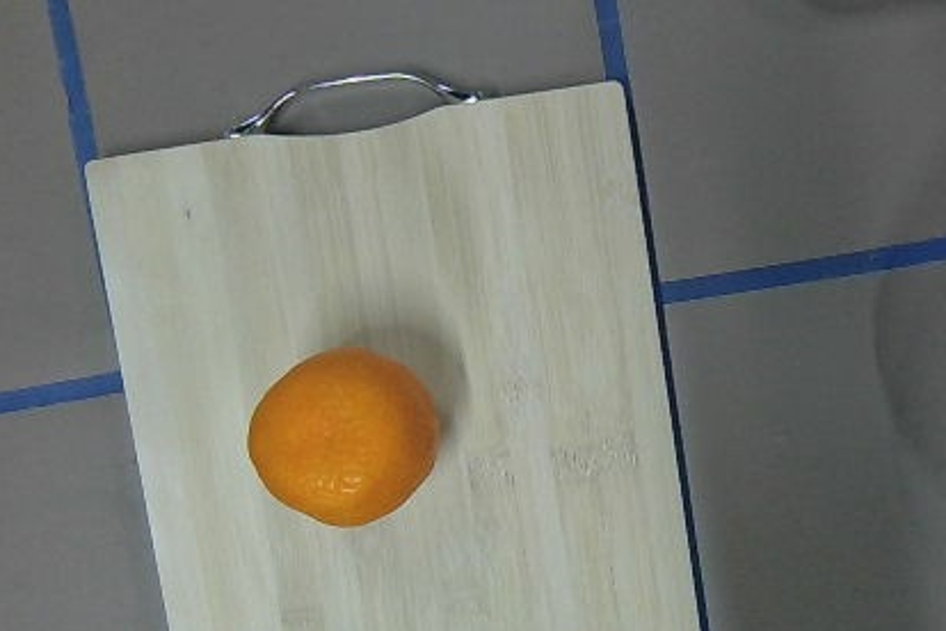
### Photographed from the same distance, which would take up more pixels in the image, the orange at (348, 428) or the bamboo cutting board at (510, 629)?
the bamboo cutting board

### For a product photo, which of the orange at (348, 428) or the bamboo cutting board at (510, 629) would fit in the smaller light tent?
the orange

